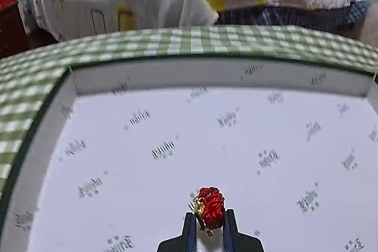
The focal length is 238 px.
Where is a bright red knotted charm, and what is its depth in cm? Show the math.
Position in the image: (212, 207)
Endpoints: (197, 216), (224, 203)
Span in the image = √((224 - 197)² + (216 - 203)²) = 30 px
Actual span ≈ 1.5 cm
Distance from the camera = focal length × actual span / span in the image = 238 × 1.5 / 30 = 11.9 cm
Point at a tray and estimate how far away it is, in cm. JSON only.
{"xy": [130, 84], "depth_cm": 20.4}
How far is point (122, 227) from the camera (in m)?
0.13
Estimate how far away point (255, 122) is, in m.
0.19
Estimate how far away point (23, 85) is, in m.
0.22
